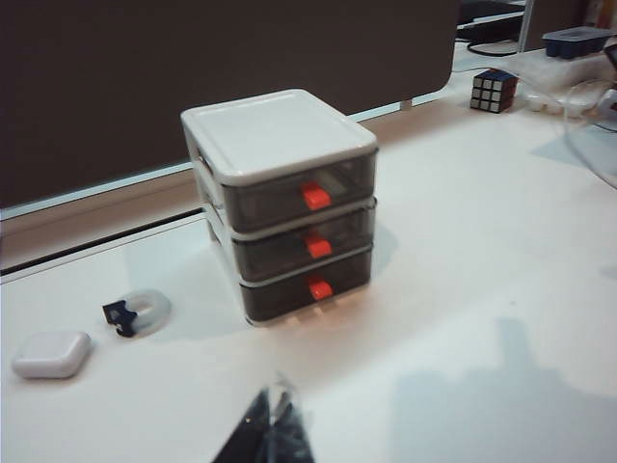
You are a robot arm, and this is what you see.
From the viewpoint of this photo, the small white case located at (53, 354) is 362 mm away.
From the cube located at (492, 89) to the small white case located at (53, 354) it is 785 mm.
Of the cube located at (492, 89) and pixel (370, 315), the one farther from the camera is the cube located at (492, 89).
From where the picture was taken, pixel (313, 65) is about 691 mm away.
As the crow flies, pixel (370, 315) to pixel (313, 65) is 446 mm.
